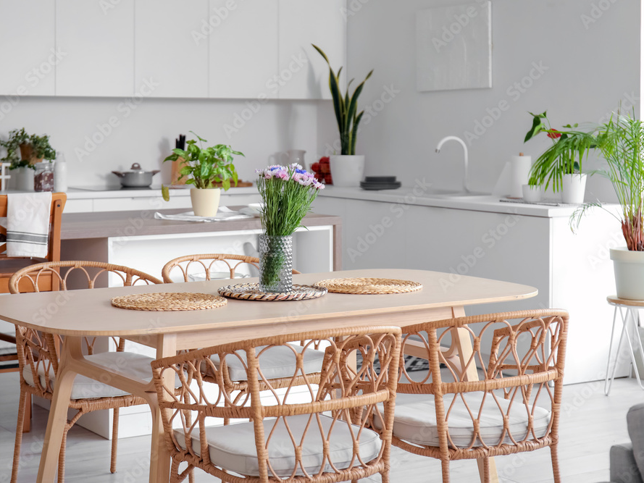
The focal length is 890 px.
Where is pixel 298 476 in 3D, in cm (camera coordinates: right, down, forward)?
(-5, 52, 199)

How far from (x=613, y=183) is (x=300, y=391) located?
189cm

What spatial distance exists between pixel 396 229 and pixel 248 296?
2.89m

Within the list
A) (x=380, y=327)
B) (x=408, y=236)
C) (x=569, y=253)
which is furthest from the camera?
(x=408, y=236)

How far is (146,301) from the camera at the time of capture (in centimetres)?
244

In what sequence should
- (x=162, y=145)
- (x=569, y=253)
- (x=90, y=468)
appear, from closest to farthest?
(x=90, y=468), (x=569, y=253), (x=162, y=145)

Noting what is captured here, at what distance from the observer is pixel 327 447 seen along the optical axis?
1.99 m

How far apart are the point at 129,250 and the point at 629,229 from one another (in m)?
2.34

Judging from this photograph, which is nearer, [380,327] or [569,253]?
[380,327]

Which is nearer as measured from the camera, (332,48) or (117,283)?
(117,283)

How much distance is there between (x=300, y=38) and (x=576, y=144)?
2680 mm

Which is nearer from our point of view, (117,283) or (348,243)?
(117,283)

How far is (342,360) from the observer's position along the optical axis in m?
2.07

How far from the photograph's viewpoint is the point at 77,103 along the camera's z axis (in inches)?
240

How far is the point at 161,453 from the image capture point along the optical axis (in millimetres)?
2175

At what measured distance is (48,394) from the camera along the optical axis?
2711mm

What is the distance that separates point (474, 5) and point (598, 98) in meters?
1.15

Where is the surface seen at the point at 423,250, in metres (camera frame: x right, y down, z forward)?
(0.59, 0.05, 5.18)

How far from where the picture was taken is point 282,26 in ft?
20.9

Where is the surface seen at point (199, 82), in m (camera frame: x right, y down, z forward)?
(-0.84, -1.09, 6.11)

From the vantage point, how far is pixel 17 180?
5792 mm

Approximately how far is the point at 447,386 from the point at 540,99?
129 inches

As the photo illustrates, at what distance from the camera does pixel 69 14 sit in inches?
220
